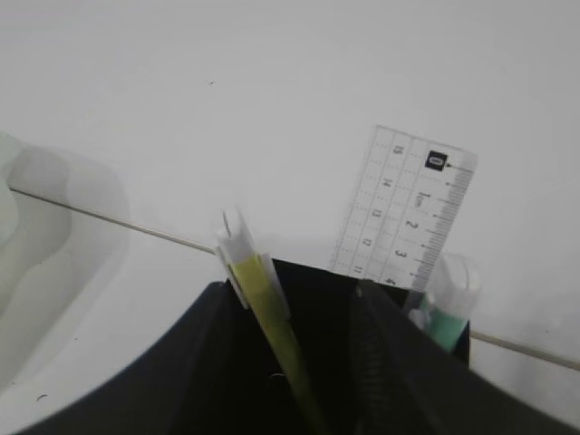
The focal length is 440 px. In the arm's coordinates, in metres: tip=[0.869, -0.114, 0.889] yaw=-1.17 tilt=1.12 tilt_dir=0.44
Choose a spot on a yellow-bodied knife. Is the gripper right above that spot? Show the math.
Yellow-bodied knife: pixel (269, 309)
Where the gripper would land: (295, 345)
Gap right in the picture ≈ -0.007 m
Gap up in the picture ≈ 0.005 m
Picture right, in the arm's axes = (cos(yaw), sin(yaw)) = (cos(-1.17), sin(-1.17)) = (0.390, -0.921)
Picture up, in the arm's axes = (-sin(yaw), cos(yaw)) = (0.921, 0.390)
Move = gap right × picture right + gap up × picture up = -0.007 × (0.390, -0.921) + 0.005 × (0.921, 0.390) = (0.002, 0.008) m
New position = tip + move = (0.869, -0.114) + (0.002, 0.008) = (0.871, -0.106) m
Distance to move = √(0.002² + 0.008²) = 0.008 m
Lined up (within 0.02 m)? 0.008 < 0.02, so yes
